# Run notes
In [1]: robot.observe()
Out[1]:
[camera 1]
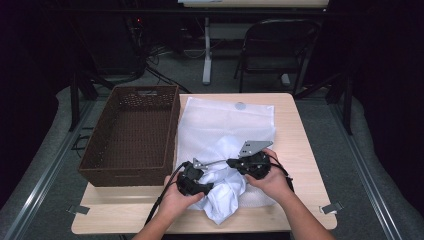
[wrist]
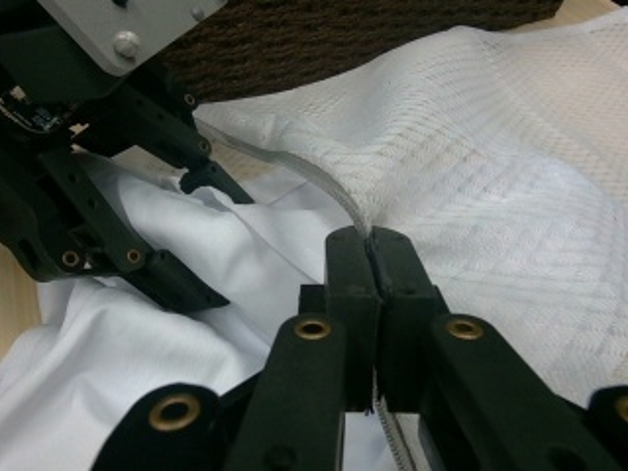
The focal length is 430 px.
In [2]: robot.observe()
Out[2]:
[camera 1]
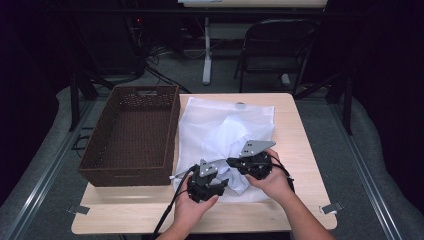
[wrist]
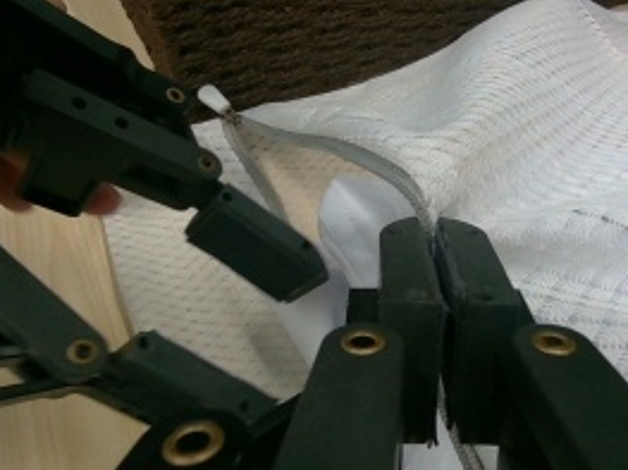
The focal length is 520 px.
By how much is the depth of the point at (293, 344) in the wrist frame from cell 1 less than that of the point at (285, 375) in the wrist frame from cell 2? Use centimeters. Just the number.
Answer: 14.9
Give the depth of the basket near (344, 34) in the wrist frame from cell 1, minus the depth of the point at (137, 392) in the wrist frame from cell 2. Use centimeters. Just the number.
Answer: 16.8
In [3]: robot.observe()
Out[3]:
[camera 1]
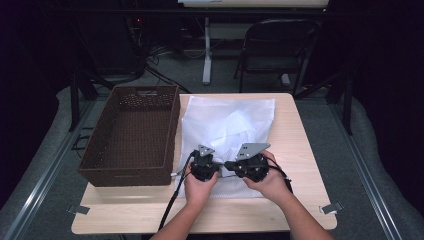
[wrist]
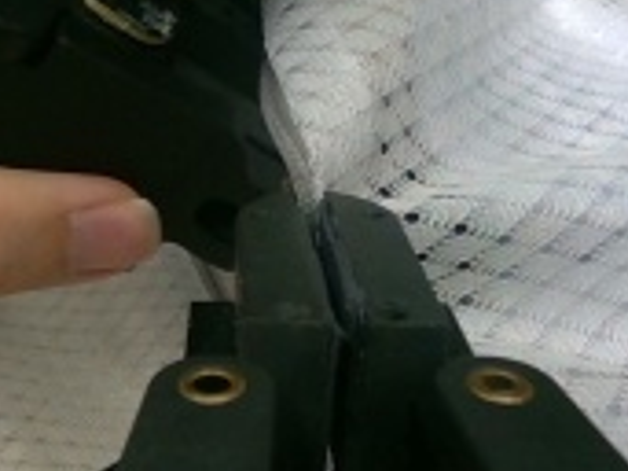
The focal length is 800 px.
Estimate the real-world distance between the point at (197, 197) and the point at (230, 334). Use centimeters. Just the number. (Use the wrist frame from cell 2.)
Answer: 9.6
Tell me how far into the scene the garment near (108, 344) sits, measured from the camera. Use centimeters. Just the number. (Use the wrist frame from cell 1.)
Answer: 18.3
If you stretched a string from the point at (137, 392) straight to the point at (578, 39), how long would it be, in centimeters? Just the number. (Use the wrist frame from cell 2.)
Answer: 27.9
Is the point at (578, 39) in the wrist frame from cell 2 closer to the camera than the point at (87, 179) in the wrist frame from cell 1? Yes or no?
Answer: No.
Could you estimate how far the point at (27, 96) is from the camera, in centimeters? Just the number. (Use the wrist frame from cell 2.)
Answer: 12.8
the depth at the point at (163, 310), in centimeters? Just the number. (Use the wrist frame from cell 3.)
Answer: 21.9
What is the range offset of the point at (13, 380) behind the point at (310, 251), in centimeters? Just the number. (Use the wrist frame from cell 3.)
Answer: 11.3
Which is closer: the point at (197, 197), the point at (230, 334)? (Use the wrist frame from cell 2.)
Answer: point at (197, 197)
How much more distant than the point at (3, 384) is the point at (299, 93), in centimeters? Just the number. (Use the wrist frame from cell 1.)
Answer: 11.3
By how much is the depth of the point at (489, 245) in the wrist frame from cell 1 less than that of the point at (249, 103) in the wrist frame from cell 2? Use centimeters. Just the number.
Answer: 8.5
